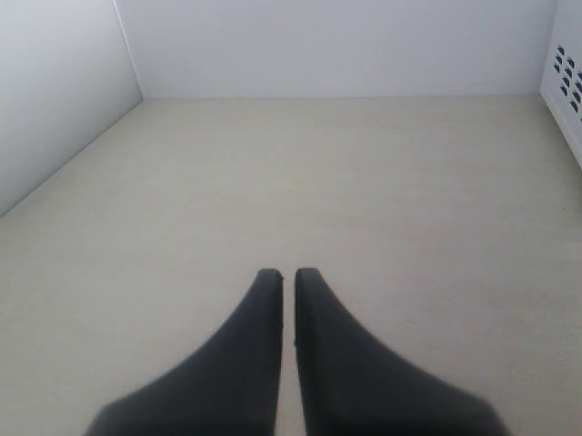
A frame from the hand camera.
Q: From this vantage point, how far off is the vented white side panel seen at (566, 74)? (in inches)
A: I'd estimate 18.4 in.
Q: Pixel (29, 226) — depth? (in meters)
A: It's 0.495 m away.
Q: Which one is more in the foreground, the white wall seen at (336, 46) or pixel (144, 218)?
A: That would be pixel (144, 218).
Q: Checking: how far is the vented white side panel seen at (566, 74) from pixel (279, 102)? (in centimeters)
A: 39.4 cm or so.
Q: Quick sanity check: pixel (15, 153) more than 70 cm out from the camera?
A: No
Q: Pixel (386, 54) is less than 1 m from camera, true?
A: Yes
